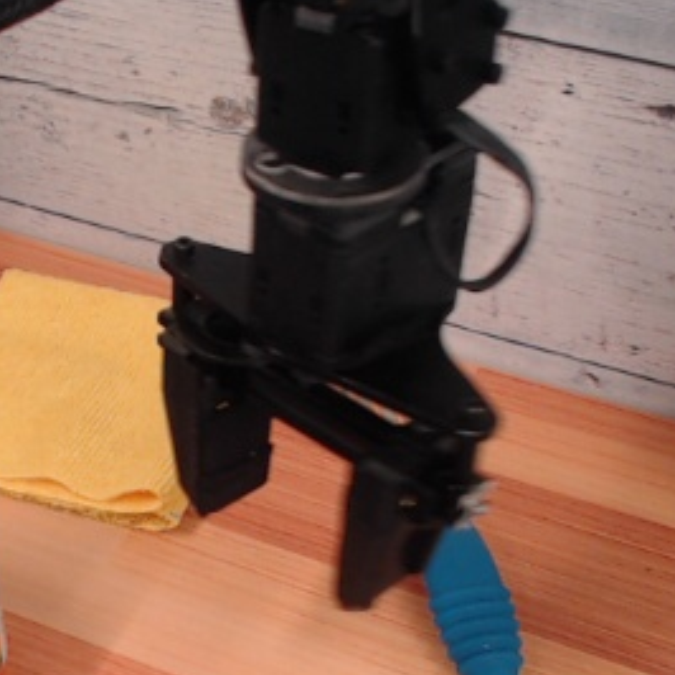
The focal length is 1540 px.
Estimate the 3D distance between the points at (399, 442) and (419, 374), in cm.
1.6
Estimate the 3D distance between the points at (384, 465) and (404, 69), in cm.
8.6
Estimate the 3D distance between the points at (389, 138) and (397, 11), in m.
0.027
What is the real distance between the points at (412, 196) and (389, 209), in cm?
0.7
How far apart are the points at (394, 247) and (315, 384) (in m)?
0.045
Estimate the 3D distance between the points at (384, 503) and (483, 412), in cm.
3.1
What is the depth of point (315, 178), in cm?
32.3
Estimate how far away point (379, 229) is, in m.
0.336
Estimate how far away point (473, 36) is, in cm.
31.9
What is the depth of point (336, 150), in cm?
32.1
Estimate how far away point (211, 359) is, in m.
0.385
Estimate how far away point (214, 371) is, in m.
0.386
